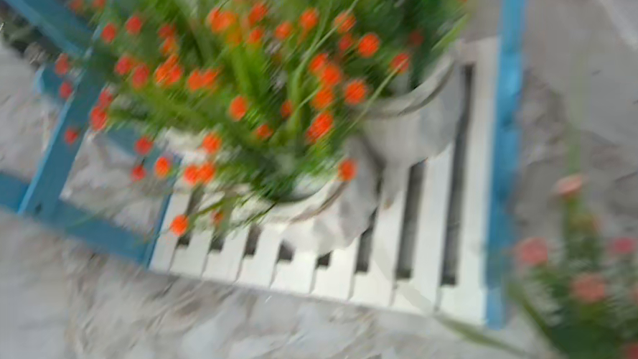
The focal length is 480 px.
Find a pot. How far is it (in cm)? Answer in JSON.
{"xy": [413, 121], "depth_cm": 32.9}
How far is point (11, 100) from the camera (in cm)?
58.5
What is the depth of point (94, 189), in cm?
49.1
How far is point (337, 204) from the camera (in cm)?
31.7
